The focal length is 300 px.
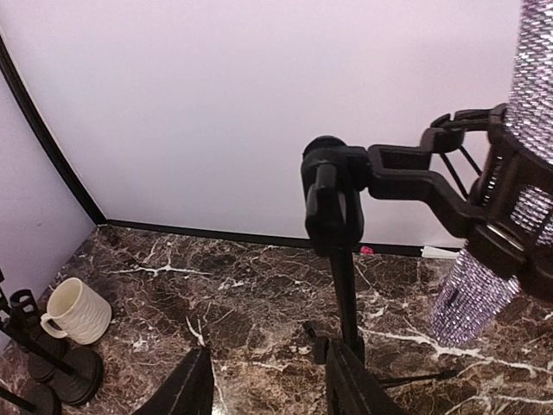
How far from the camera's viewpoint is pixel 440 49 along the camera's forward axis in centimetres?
24.2

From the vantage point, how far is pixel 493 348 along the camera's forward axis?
0.257 m

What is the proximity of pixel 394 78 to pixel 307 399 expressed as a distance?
37.6 cm

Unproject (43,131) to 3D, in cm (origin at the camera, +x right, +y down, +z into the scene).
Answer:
(-58.4, -19.7, 59.8)

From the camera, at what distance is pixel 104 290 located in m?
0.530

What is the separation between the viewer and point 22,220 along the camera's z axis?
0.573 metres

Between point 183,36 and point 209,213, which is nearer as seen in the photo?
point 183,36

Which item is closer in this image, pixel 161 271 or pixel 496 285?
pixel 496 285

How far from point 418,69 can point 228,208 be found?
387mm

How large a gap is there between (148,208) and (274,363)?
1.528 ft

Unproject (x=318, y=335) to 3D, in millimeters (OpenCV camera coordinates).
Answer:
(65, 164, 356)

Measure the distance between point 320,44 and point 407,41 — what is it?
95mm

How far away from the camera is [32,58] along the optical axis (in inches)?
17.85

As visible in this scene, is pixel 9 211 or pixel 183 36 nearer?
pixel 183 36

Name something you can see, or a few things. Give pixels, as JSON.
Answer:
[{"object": "clip", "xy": [406, 173]}]

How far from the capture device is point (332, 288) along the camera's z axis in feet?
1.328

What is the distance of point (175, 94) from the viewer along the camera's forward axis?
40.8cm

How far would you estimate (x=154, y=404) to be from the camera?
57mm
